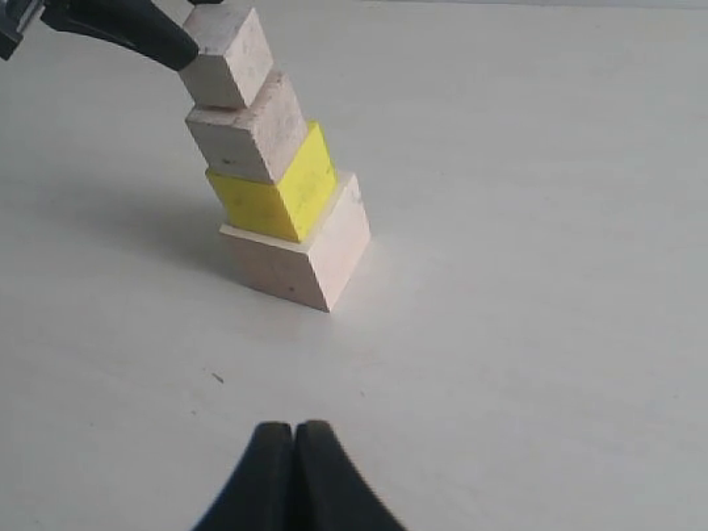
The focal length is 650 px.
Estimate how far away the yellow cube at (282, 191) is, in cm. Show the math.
True size: about 8.3 cm
Opposite edges: (229, 217), (332, 168)
Apparent size = sqrt((332 - 229)^2 + (217 - 168)^2) = 114 px
Distance from the camera = focal length * true size / apparent size = 650 * 8.3 / 114 = 47.3 cm
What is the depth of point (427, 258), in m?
0.53
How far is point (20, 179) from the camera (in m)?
0.74
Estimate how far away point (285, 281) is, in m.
0.51
